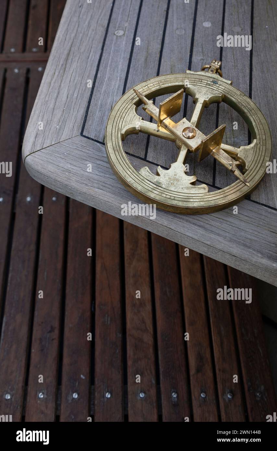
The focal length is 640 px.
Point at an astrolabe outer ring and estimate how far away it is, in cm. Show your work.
Position in the image: (182, 198)
Edge pixels: (105, 137), (270, 154)
Size in pixels = √((270 - 105)² + (154 - 137)²) = 166 px
Physical size ≈ 19.9 cm
Distance from the camera = focal length · physical size / size in pixels = 640 · 19.9 / 166 = 76.7 cm
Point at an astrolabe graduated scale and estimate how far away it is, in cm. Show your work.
Position in the image: (187, 140)
Edge pixels: (108, 120), (266, 162)
Size in pixels = √((266 - 108)² + (162 - 120)²) = 163 px
Physical size ≈ 19.6 cm
Distance from the camera = focal length · physical size / size in pixels = 640 · 19.6 / 163 = 77.0 cm
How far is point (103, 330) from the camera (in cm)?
108.0
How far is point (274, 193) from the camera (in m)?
0.761
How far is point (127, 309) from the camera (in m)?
1.100
